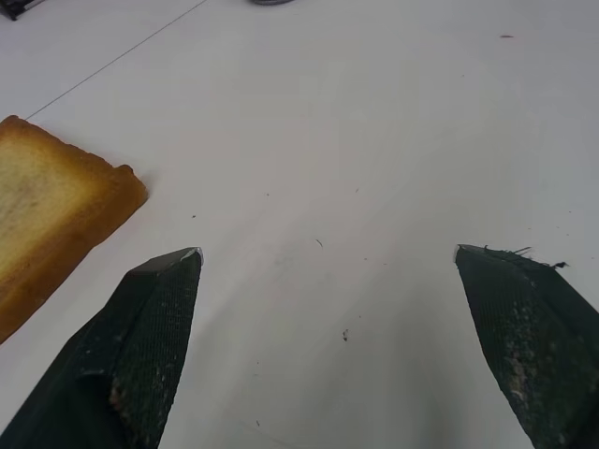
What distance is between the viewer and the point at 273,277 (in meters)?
0.165

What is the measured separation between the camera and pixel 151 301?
2.75 inches

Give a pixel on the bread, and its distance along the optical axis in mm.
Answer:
[47,214], 180 mm

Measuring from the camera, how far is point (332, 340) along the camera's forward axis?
145 millimetres

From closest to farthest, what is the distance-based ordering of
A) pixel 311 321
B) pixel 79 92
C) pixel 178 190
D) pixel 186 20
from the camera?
pixel 311 321 < pixel 178 190 < pixel 79 92 < pixel 186 20

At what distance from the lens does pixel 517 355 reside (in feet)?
0.246

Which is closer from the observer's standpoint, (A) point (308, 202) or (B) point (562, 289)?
(B) point (562, 289)

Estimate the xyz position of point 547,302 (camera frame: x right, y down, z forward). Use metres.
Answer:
(0.044, 0.014, 0.066)

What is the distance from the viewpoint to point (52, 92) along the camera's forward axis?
0.274 m

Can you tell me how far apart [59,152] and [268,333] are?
159 mm

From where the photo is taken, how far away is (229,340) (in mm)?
151

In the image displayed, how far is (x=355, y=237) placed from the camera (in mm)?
169

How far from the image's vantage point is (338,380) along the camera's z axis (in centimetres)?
13.7

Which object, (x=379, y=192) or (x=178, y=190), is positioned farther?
(x=178, y=190)

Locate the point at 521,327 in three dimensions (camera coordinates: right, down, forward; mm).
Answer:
(44, 20, 73)

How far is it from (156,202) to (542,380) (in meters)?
0.186

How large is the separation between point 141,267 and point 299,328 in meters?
0.084

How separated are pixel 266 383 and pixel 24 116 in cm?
26.1
